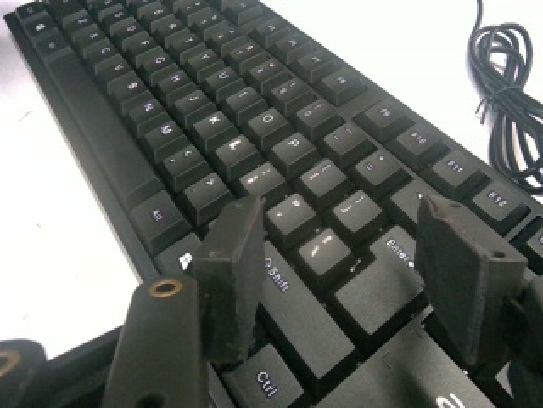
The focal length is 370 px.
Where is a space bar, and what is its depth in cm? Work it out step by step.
Pixel: (128, 169)
Opposite edges: (86, 139), (117, 119)
Size in the image = sqrt((117 - 86)^2 + (139 - 119)^2) = 37 px
Actual size ≈ 1.6 cm
Depth = focal length * actual size / size in the image = 370 * 1.6 / 37 = 16.0 cm
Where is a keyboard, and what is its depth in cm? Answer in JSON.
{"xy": [214, 113], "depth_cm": 16.2}
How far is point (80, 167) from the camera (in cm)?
17.5
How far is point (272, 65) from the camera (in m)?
0.177
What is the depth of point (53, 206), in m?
0.164
